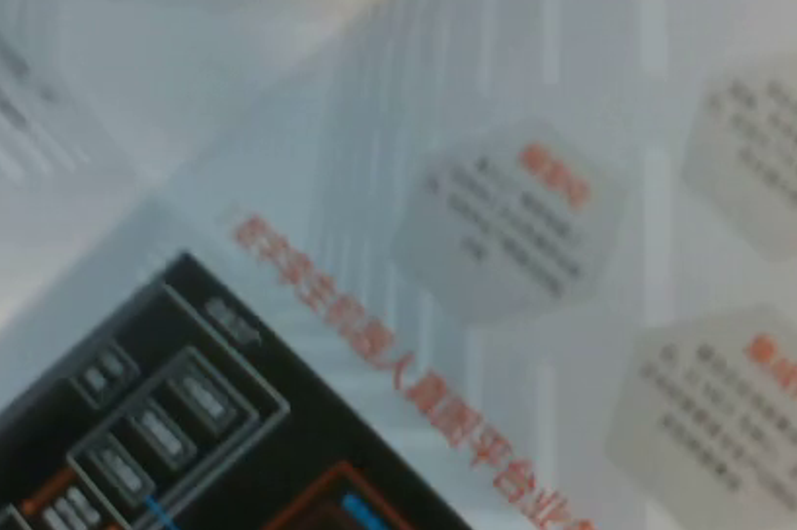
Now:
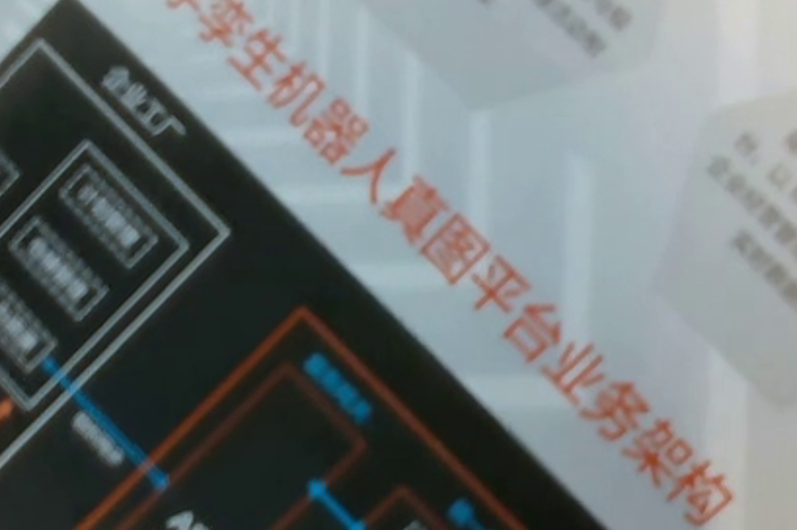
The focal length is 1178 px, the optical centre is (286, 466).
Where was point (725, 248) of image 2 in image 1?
[656, 425]
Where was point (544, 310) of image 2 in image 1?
[522, 466]
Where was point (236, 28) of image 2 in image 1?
[303, 274]
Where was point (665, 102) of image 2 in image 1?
[609, 324]
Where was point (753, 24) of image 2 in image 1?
[669, 269]
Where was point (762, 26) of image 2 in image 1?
[676, 271]
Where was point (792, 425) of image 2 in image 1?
out of view
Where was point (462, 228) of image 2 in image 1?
[462, 407]
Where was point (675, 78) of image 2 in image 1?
[615, 307]
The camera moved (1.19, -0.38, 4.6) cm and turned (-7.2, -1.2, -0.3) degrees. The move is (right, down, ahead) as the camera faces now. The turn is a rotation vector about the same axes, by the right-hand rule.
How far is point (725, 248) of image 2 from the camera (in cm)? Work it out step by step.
In image 1: (656, 425)
Lens distortion: small
Corrected for the turn = (656, 425) rotated by (7.2, 1.2, 0.3) degrees = (689, 277)
Disparity in x = 689 - 725 = -36 px
Pixels from centre = 689 - 286 = 403 px
Depth = (focal length * move right - pixels from centre * move ahead) / disparity = (1178 * 1.19 - 403 * 4.6) / (-36) = (1401.82 - 1853.8) / (-36) = -451.98 / (-36) = 12.6 cm
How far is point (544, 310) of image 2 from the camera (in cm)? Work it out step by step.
In image 1: (522, 466)
Lens distortion: small
Corrected for the turn = (522, 466) rotated by (7.2, 1.2, 0.3) degrees = (550, 318)
Disparity in y = 318 - 310 = 8 px, too small to triangulate
Depth by eye: about 13.0 cm
